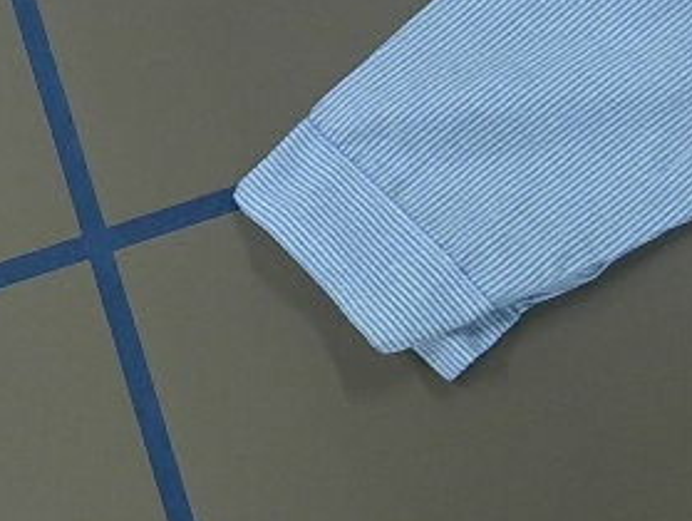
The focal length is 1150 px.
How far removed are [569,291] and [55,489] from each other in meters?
0.213

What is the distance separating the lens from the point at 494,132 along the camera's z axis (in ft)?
1.487

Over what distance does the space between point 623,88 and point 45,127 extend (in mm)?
229

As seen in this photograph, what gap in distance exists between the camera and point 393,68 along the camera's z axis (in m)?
0.459

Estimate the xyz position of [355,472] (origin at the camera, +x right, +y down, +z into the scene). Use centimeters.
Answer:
(0.4, 8.1, 44.5)

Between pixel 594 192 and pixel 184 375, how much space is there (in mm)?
174

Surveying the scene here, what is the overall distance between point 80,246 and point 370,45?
141mm

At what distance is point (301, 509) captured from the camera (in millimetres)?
443

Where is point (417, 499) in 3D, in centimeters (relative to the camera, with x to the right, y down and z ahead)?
(2.7, 9.1, 44.4)

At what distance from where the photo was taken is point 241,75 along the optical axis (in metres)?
0.461

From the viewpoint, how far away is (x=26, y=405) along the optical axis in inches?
17.59

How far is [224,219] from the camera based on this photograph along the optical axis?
455 millimetres

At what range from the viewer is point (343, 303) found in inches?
17.22

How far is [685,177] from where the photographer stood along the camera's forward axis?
0.455 metres

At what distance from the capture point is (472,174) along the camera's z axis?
17.91 inches

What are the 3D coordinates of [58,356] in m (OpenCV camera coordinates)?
(-0.113, 0.038, 0.449)

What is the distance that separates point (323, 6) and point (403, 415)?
0.166 meters

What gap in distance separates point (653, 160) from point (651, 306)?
5.7 centimetres
